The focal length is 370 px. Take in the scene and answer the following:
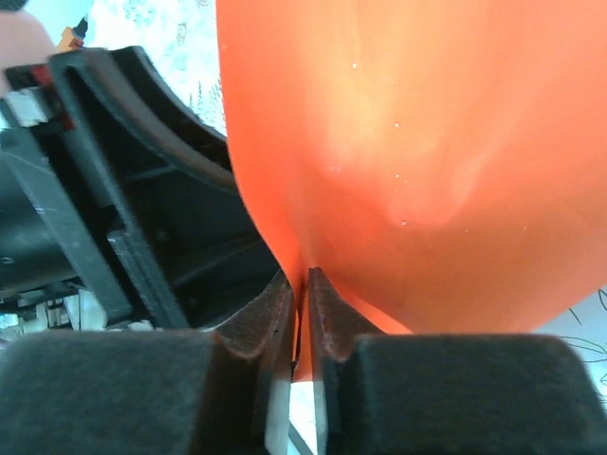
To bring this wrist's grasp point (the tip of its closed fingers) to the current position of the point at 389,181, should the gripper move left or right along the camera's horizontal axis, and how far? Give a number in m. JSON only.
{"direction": "right", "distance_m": 0.035}

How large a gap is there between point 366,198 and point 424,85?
47 mm

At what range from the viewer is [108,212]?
0.13m

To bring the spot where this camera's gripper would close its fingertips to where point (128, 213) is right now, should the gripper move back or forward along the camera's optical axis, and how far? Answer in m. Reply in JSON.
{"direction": "back", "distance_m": 0.034}

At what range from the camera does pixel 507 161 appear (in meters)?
0.12

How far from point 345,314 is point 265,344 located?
0.090ft

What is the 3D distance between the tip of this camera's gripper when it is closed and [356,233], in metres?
0.03

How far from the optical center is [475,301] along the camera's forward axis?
0.14 metres

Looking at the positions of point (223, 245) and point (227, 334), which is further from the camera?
point (223, 245)

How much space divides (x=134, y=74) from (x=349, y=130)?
89 millimetres

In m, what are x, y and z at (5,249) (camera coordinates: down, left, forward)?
(0.008, 0.103, 0.127)

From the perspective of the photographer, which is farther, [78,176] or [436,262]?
[436,262]

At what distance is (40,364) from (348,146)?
13.3cm

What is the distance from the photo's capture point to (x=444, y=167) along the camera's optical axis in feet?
0.45

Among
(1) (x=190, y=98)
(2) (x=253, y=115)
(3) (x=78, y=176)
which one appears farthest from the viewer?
(1) (x=190, y=98)

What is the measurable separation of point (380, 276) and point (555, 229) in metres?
0.06

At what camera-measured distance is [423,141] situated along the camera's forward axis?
0.461ft

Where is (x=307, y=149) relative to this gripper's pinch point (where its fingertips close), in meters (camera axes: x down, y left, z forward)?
(-0.050, -0.003, 0.002)

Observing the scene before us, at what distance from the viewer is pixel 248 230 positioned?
0.14 meters

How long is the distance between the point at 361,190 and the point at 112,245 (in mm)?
94

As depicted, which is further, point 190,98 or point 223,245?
point 190,98

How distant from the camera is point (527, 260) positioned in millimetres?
125

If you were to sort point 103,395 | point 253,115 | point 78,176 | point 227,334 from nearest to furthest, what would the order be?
point 103,395, point 227,334, point 78,176, point 253,115

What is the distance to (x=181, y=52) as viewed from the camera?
32.0 centimetres

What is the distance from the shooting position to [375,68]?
0.473 ft

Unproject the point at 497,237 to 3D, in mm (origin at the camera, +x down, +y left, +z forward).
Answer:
(4, -67, 129)

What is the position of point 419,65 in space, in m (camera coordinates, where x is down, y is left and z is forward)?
(-0.059, -0.042, 0.136)
